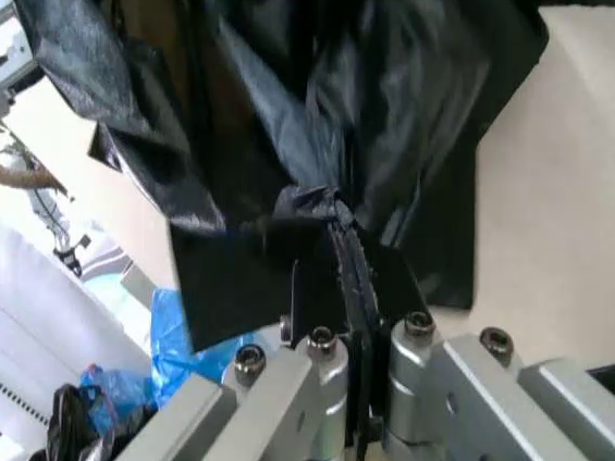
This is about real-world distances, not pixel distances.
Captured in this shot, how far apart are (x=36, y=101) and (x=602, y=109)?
26.42 inches

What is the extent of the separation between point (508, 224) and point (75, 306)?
111.1 centimetres

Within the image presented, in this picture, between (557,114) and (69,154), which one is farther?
(69,154)

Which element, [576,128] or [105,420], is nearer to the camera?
[576,128]

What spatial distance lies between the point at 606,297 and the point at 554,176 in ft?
0.462

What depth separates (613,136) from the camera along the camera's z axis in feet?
1.076

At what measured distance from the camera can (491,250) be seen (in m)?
0.426

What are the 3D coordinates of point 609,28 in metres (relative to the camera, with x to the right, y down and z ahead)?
(0.245, -0.123, 0.293)

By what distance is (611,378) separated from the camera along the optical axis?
1.484ft

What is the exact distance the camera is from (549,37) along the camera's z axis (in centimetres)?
28.6

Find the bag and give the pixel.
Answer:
(316,117)

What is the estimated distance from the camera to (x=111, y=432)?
0.675 metres

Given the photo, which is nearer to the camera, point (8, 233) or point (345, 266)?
point (345, 266)

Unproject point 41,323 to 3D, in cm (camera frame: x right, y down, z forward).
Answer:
(-73.3, 19.2, 94.8)

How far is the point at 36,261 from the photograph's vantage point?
0.991 m

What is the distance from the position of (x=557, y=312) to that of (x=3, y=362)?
47.31 inches

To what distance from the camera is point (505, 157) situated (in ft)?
1.209

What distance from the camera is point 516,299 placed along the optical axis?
448 mm
